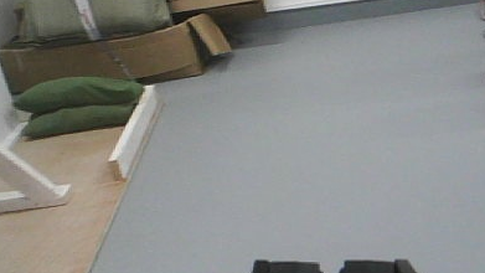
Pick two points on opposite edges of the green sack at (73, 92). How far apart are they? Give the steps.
Physical size ≈ 47.0 cm
Opposite edges: (15, 99), (140, 85)
Size in pixels = √((140 - 15)² + (99 - 85)²) = 126 px
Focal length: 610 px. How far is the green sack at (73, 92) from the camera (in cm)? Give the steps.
Distance from the camera = focal length × physical size / size in pixels = 610 × 47.0 / 126 = 227.5 cm
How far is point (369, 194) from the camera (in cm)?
183.2
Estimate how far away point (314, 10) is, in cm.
336.6
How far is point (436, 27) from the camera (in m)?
3.114
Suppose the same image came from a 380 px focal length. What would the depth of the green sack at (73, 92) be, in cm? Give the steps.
Distance from the camera = focal length × physical size / size in pixels = 380 × 47.0 / 126 = 141.7 cm
